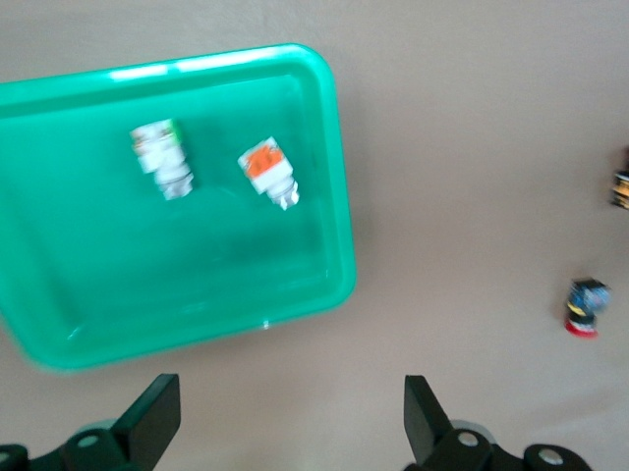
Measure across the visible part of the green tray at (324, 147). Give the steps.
Physical size ≈ 26.9 cm
Edges: (148, 63), (188, 344)
Apparent size = √((188 - 148)² + (344 - 63)²) = 284 px
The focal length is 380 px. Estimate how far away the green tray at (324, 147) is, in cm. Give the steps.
Depth = focal length × physical size / apparent size = 380 × 26.9 / 284 = 36.0 cm
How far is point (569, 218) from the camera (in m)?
0.48
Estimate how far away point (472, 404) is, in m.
0.58
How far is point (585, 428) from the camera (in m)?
0.68
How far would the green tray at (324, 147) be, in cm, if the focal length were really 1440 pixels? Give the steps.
Depth = focal length × physical size / apparent size = 1440 × 26.9 / 284 = 136.4 cm
